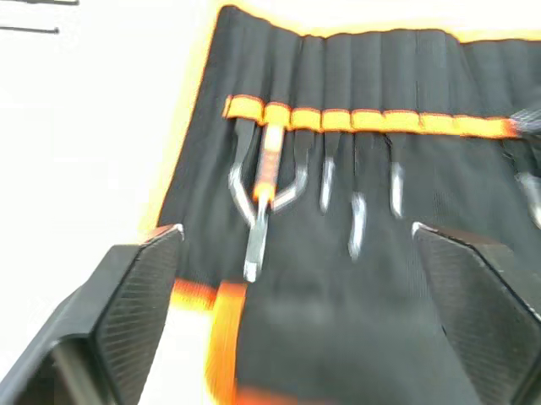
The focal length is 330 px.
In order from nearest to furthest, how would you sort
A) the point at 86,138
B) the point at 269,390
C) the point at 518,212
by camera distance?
1. the point at 269,390
2. the point at 518,212
3. the point at 86,138

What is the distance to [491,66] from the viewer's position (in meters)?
0.177

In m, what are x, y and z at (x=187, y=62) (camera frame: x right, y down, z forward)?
(-0.051, -0.084, 0.201)

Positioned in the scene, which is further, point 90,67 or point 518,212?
point 90,67

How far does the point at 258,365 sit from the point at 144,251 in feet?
0.233

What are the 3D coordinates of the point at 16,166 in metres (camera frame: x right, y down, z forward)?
(-0.136, -0.019, 0.177)

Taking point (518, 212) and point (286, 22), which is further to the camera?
point (286, 22)

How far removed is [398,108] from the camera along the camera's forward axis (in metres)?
0.168

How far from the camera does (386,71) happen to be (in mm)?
180

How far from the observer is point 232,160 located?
0.162m

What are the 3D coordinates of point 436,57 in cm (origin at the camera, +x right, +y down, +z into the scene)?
(8.9, -7.8, 17.8)

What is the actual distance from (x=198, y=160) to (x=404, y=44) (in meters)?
0.131

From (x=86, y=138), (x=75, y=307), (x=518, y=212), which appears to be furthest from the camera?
(x=86, y=138)

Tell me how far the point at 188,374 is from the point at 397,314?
0.081 meters

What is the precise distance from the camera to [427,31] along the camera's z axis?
0.187 meters

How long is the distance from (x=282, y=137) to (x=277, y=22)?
8.8 cm

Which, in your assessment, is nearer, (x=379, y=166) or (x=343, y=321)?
(x=343, y=321)

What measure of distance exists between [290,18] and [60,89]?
0.485 ft

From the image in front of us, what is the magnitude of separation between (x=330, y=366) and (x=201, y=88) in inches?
5.90

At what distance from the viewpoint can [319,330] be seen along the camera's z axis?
0.413ft

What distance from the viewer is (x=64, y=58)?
212 millimetres

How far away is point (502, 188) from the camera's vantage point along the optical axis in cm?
15.1

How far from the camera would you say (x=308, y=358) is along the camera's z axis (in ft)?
0.401
